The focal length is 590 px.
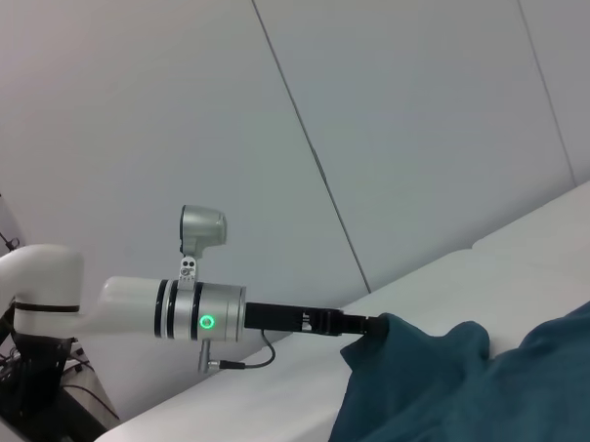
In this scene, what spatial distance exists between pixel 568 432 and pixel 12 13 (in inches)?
28.96

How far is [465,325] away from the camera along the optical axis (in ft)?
2.080

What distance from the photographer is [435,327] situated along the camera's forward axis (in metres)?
0.694

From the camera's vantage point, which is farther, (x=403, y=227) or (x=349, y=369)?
(x=403, y=227)

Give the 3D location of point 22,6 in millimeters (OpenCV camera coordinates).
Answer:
(-329, -260, 726)

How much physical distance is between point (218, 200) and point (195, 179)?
43 millimetres

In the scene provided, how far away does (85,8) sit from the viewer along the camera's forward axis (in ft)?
2.436

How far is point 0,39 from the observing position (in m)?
0.727

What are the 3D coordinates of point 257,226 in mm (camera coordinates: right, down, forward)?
(-54, 8, 842)

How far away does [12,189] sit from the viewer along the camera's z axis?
2.501 feet

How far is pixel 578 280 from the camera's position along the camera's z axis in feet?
2.152

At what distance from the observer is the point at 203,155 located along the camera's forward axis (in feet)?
2.652

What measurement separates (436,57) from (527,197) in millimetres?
270

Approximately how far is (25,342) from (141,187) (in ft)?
3.084

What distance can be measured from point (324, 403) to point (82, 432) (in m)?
1.394

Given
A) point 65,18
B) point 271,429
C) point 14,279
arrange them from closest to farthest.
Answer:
point 14,279 → point 271,429 → point 65,18

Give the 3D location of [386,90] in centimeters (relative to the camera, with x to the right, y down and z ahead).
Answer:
(13.2, -18.9, 85.7)

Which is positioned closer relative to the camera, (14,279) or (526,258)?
(14,279)

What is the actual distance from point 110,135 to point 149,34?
138mm

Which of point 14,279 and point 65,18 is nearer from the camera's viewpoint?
point 14,279

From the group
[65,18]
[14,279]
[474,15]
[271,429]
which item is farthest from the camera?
[474,15]

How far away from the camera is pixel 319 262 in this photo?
2.866 ft

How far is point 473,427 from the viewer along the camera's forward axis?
477 millimetres
